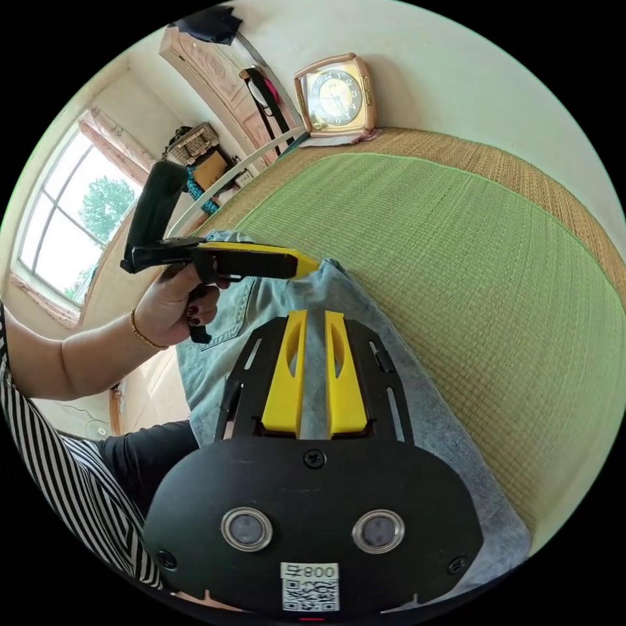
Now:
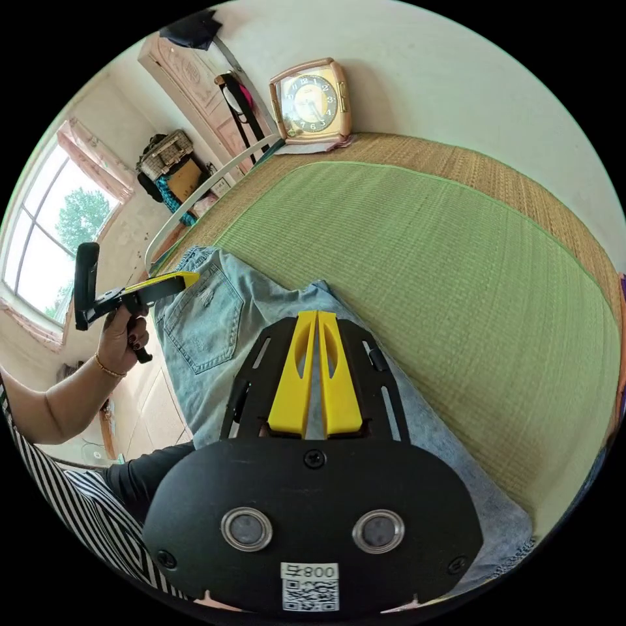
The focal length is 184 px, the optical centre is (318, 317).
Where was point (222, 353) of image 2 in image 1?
[229, 330]
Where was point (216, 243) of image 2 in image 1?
[236, 228]
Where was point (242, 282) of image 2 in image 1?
hidden
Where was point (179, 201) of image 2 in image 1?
[203, 190]
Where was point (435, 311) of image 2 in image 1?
[456, 298]
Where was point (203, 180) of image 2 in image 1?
[227, 170]
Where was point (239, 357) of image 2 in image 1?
[243, 336]
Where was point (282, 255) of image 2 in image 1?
[299, 238]
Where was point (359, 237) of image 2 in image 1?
[379, 222]
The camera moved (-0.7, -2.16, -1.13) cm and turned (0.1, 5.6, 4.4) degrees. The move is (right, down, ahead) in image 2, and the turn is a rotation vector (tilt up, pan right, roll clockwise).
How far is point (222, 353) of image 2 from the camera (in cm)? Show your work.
In image 1: (229, 330)
Lens distortion: too large to triangulate
Estimated depth ≈ 23.2 cm
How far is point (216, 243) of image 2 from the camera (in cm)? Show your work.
In image 1: (236, 228)
Lens distortion: too large to triangulate
Estimated depth ≈ 36.9 cm
